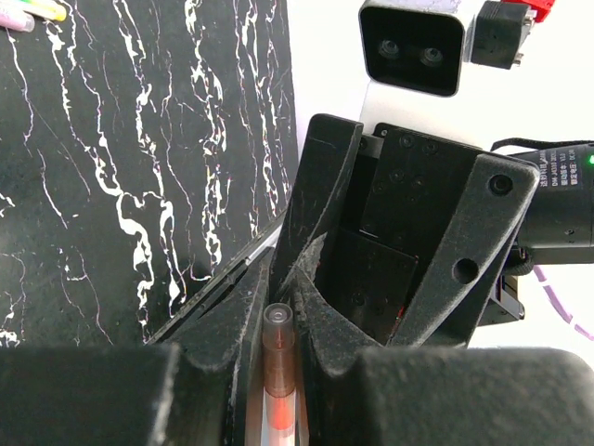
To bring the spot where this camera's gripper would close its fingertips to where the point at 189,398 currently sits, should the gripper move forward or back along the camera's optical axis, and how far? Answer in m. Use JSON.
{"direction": "back", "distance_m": 0.106}

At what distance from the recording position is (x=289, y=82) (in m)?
0.598

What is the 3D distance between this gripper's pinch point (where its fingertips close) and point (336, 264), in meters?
0.046

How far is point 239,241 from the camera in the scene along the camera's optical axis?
0.495m

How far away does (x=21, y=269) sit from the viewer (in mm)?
236

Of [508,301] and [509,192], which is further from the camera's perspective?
[508,301]

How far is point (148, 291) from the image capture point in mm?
345

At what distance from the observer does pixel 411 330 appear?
140mm

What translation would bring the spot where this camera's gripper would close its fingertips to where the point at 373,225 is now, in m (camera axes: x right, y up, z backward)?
(0.041, 0.019, -0.032)

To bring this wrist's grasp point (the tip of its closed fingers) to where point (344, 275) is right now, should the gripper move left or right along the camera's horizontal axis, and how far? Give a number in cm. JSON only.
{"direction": "right", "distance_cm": 2.9}

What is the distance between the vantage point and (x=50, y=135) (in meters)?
0.247

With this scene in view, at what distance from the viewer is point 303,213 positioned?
169 millimetres

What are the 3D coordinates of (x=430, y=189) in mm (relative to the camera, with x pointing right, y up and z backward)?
(55, 14, -169)

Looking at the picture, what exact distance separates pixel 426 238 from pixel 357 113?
0.491 m

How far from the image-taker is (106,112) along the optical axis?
0.287 m

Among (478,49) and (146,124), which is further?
(146,124)

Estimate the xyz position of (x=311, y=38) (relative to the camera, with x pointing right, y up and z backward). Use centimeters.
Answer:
(2.2, 27.9, -61.0)

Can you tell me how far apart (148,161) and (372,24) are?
0.763 feet

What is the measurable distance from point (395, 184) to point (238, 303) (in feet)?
0.318

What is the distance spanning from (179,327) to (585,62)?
58.4cm

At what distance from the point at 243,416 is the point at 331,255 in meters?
0.124

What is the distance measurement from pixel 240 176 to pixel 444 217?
1.138 ft

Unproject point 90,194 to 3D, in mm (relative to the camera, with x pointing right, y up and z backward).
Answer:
(-146, 20, -279)

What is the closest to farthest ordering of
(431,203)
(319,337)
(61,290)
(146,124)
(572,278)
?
(319,337), (431,203), (61,290), (146,124), (572,278)

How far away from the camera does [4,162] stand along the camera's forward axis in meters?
0.222

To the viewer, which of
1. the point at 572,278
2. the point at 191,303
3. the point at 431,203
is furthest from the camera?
the point at 572,278
